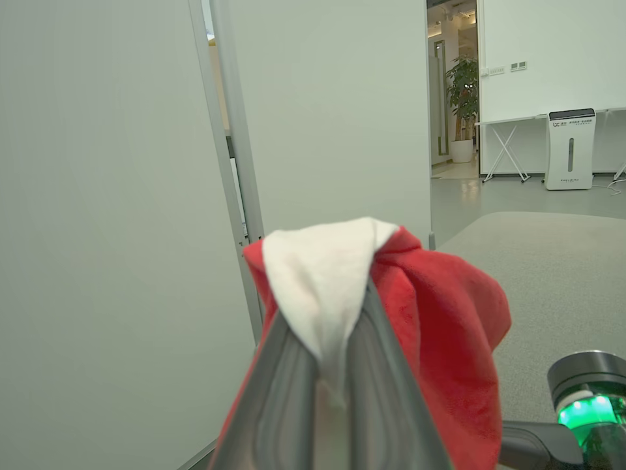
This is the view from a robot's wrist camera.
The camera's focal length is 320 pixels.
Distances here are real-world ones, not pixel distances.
(1) Straight-line distance, the spot at (595, 23) to the spot at (225, 40)? Round it.
Solution: 356 cm
(2) dist the spot at (493, 24) to the spot at (516, 385)? Round it.
Solution: 382 cm
(3) Work out whether the spot at (595, 23) or the spot at (516, 385) is the more distant one.
Solution: the spot at (595, 23)
(4) Give me the difference in range between the spot at (162, 179) and the spot at (30, 134), the first being farther. Round it.
Solution: 15 cm
